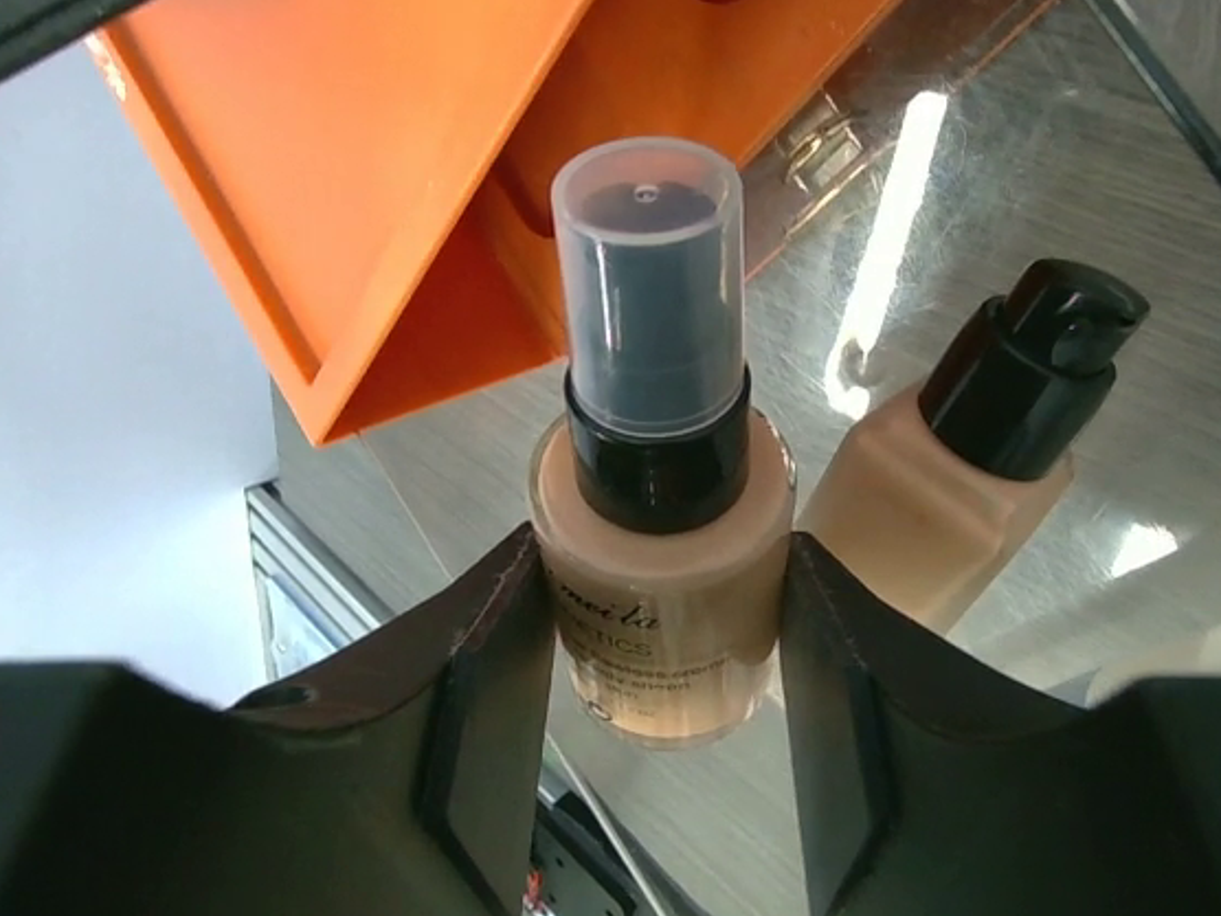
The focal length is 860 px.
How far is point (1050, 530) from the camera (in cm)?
23.8
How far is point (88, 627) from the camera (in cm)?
59.5
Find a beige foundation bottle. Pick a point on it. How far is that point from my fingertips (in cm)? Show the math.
Where the fingertips would meet: at (669, 538), depth ≈ 14.9 cm
Beige foundation bottle: at (938, 484), depth ≈ 13.4 cm
Ahead = object depth − fingertip depth = 13.4 − 14.9 = -1.5 cm
Right of the fingertips ≈ 4.2 cm
Down from the fingertips ≈ -1.0 cm
Straight-line distance = √(ahead² + right² + down²) = √((-1.5)² + 4.2² + (-1.0)²) = 4.6 cm
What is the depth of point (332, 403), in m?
0.172
